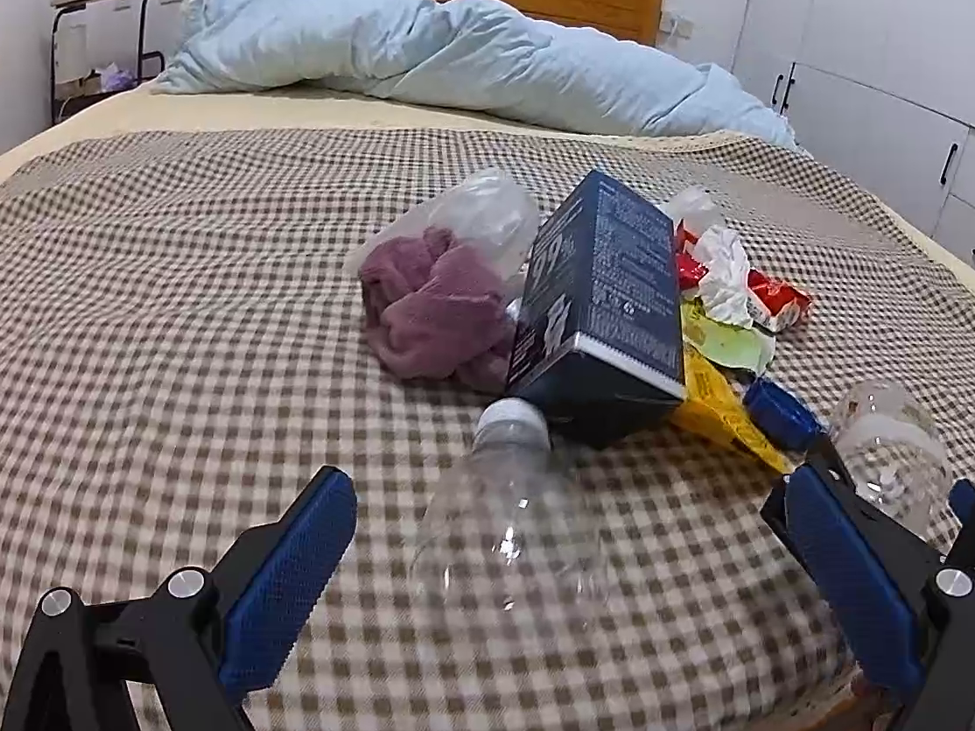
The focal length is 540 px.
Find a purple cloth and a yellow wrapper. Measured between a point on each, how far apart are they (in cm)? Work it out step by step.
Purple cloth: at (437, 321), depth ~ 25.3 cm
Yellow wrapper: at (699, 412), depth ~ 25.1 cm
Offset across the image ~ 13.3 cm
Depth offset = 25.3 - 25.1 = 0.2 cm
Straight-line distance = sqrt(offset across the image**2 + depth offset**2) = sqrt(13.3**2 + 0.2**2) = 13.3 cm
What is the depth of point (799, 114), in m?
1.796
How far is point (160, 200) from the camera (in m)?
0.428
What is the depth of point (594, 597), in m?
0.195
